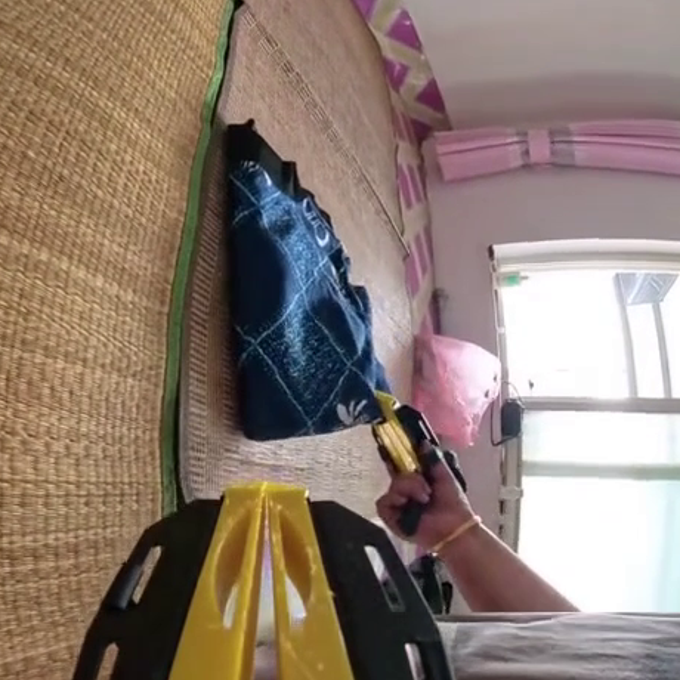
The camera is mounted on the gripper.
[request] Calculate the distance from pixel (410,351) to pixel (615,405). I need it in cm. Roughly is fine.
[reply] 107 cm
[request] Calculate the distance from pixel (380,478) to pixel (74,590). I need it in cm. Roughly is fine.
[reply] 71 cm
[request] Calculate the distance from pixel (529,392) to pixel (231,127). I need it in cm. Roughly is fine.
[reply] 165 cm
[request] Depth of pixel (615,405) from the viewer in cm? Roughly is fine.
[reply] 158 cm
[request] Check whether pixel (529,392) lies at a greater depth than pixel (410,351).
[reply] yes
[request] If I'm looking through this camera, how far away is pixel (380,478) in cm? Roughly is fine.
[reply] 83 cm
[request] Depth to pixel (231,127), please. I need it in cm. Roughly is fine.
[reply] 45 cm
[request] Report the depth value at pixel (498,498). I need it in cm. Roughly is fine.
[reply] 151 cm
